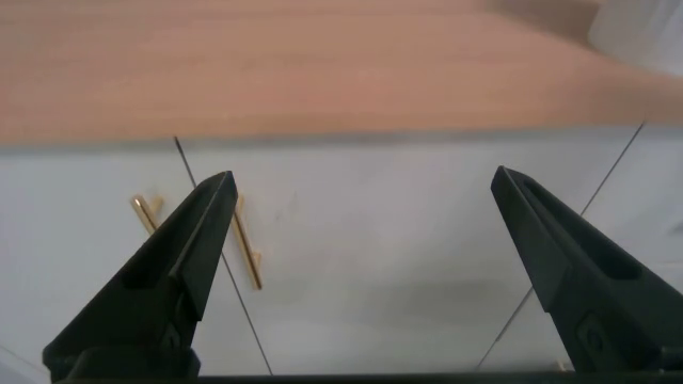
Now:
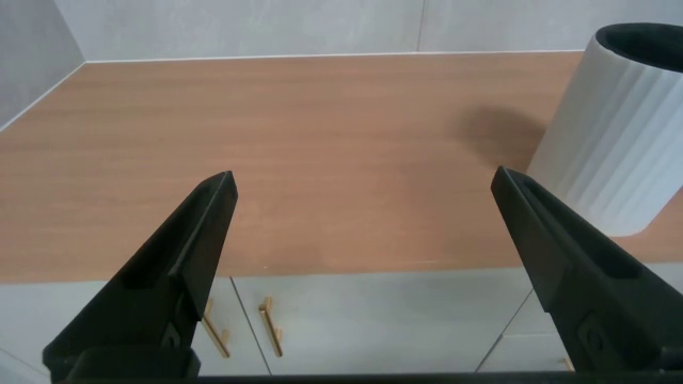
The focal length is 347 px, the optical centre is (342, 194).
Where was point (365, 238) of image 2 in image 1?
[378, 94]
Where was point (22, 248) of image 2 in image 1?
out of view
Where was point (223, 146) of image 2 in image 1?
[195, 25]
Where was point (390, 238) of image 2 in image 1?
[412, 93]
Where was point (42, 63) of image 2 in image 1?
out of view
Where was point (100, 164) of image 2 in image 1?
[34, 38]
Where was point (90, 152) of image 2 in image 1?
[25, 29]
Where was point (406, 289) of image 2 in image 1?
[434, 173]
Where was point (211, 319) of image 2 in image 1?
hidden
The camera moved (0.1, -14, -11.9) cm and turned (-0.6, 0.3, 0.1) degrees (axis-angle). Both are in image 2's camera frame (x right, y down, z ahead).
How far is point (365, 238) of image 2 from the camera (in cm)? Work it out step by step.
Same point in image 1: (378, 94)
Lens distortion: small
With the camera's turn undone = (378, 94) rotated by (0.6, -0.3, -0.1) degrees = (376, 90)
Parallax in y = 90 - 238 = -148 px
Pixels from centre = 90 - 194 = -104 px
Depth = (focal length · move down - pixels from centre · move ahead) / parallax = (347 · (-14) - (-104) · (-11.9)) / (-148) = (-4858 - 1237.6) / (-148) = -6095.6 / (-148) = 41.2 cm
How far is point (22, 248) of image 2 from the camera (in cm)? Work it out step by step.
Same point in image 1: out of view, so can't triangulate
Depth ≈ 39.5 cm
